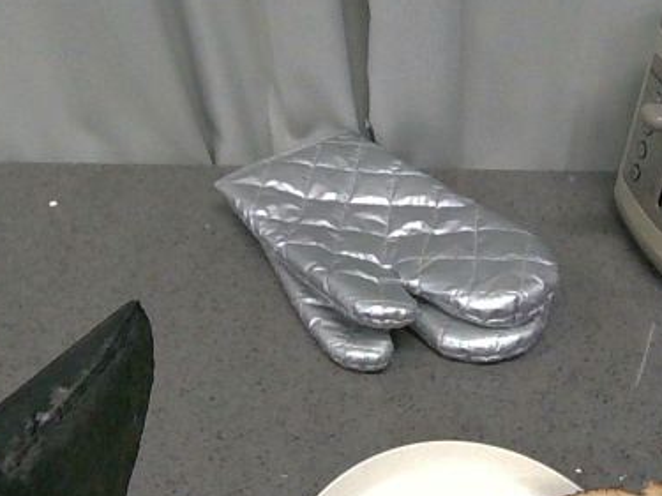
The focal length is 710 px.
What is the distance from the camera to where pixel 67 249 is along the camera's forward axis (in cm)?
58.2

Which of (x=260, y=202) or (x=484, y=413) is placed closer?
(x=484, y=413)

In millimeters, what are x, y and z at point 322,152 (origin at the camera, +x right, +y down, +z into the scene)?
(-7, -85, 627)

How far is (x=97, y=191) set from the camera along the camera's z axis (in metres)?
0.653

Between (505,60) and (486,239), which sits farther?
(505,60)

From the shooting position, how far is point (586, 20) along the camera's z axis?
0.577 metres

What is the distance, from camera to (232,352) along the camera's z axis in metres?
0.491

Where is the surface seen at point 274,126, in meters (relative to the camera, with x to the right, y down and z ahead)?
(-0.053, -0.116, 0.665)

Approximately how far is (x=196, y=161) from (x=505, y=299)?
353 millimetres

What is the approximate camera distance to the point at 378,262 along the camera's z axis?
0.519m

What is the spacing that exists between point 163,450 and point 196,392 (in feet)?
0.150

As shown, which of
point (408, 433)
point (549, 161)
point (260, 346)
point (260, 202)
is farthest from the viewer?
point (549, 161)

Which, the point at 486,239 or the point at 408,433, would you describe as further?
the point at 486,239

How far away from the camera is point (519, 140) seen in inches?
26.20

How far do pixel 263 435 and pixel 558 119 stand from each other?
404 mm

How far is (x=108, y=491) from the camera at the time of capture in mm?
89

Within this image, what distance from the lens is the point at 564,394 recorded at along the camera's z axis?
458 millimetres

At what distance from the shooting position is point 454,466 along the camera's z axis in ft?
1.331

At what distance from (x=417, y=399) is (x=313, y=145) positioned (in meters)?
0.273

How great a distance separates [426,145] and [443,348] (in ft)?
0.812

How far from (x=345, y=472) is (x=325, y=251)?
162mm

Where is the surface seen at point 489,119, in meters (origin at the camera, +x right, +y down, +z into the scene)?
(0.151, -0.122, 0.655)

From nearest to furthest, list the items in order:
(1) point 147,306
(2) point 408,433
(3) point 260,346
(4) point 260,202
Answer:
(2) point 408,433 → (3) point 260,346 → (1) point 147,306 → (4) point 260,202
